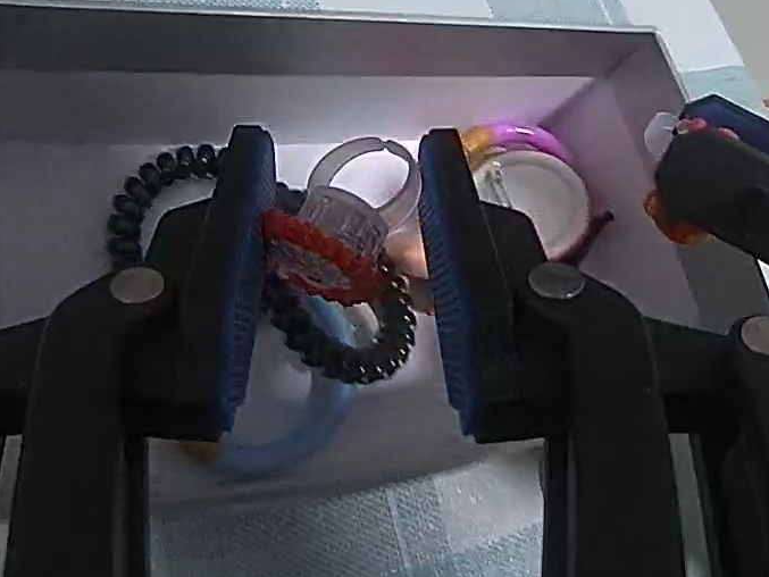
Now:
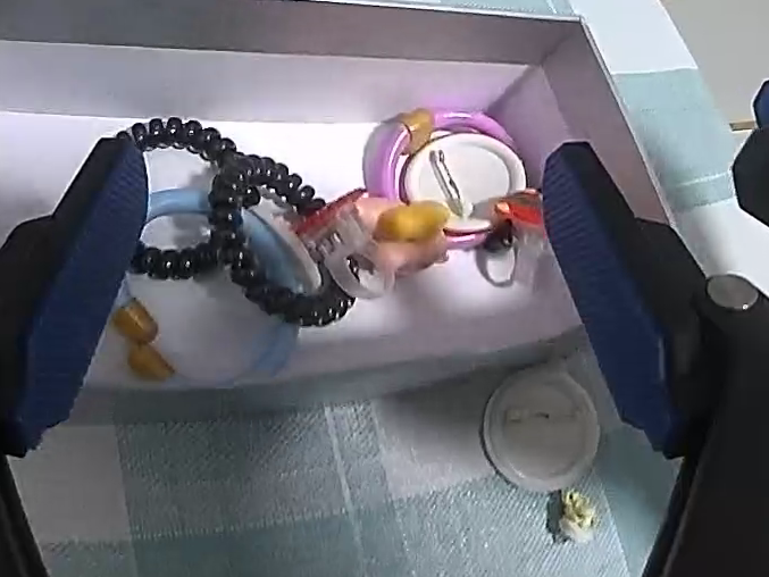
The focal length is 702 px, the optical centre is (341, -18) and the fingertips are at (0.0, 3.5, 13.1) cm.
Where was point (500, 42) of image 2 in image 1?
[562, 56]
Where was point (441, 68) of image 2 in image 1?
[497, 84]
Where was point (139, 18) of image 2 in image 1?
[160, 43]
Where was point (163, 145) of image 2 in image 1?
[192, 177]
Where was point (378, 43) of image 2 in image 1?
[429, 61]
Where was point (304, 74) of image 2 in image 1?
[348, 95]
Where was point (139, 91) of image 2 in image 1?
[164, 117]
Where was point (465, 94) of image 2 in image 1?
[521, 109]
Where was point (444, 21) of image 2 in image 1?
[502, 36]
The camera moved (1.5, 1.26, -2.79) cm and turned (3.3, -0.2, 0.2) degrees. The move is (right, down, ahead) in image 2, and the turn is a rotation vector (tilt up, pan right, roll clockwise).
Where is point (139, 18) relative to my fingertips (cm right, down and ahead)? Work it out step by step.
Match in image 1: (160, 43)
Lens distortion: small
Corrected for the turn = (160, 43) rotated by (-3.3, 0.2, -0.2) degrees = (162, 85)
Disparity in y = 85 - 18 = 67 px
Pixels from centre = 85 - (-18) = 103 px
Depth = (focal length * move down - pixels from centre * move ahead) / disparity = (702 * 1.26 - 103 * (-2.79)) / 67 = (884.52 - (-287.37)) / 67 = 1171.89 / 67 = 17.5 cm
Right of the camera ≈ -5.2 cm
Down from the camera ≈ 0.9 cm
Offset = (right, down, depth) - fingertips = (-5.2, 0.9, 17.5) - (0.0, 3.5, 13.1) = (-5.2, -2.6, 4.4) cm
Between the fingers? no
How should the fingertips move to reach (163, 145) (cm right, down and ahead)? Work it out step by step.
Match in image 1: (192, 177)
Lens distortion: small
Corrected for the turn = (192, 177) rotated by (-3.3, 0.2, -0.2) degrees = (193, 222)
Disparity in y = 222 - 145 = 77 px
Pixels from centre = 222 - (-18) = 240 px
Depth = (focal length * move down - pixels from centre * move ahead) / disparity = (702 * 1.26 - 240 * (-2.79)) / 77 = (884.52 - (-669.6)) / 77 = 1554.12 / 77 = 20.2 cm
Right of the camera ≈ -5.4 cm
Down from the camera ≈ 4.9 cm
Offset = (right, down, depth) - fingertips = (-5.4, 4.9, 20.2) - (0.0, 3.5, 13.1) = (-5.4, 1.4, 7.1) cm
Between the fingers? no
